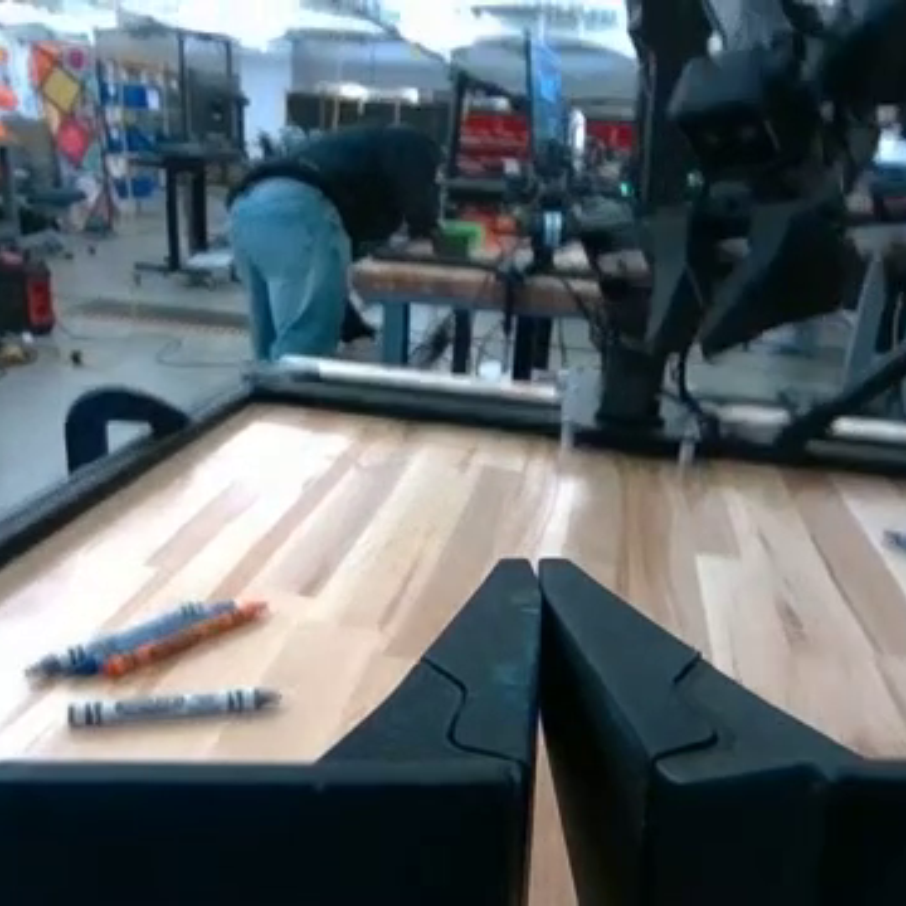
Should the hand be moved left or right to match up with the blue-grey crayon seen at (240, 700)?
Left, I think.

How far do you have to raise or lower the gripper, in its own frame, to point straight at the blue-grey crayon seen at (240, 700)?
It's 17.7 cm down in the gripper's frame.

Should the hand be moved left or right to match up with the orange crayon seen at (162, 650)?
Left, I think.

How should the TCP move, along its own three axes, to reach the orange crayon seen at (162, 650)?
The gripper should go 16.3 cm left, 17.3 cm down and 25.3 cm forward.

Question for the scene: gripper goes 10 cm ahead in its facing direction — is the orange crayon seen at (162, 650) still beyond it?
Yes.

